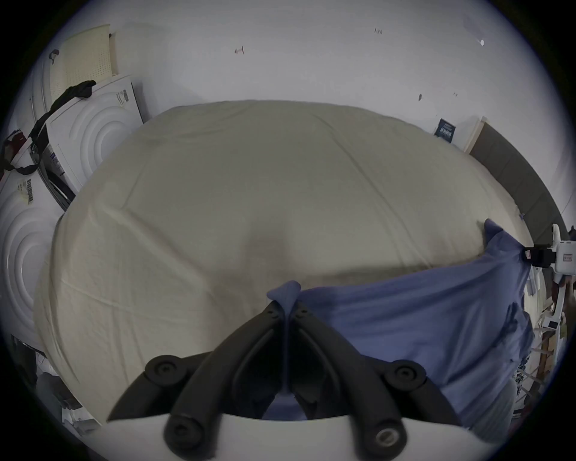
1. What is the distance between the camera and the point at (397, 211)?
23.3cm
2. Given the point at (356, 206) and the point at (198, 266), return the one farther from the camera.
the point at (356, 206)
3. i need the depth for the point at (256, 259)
18.0cm
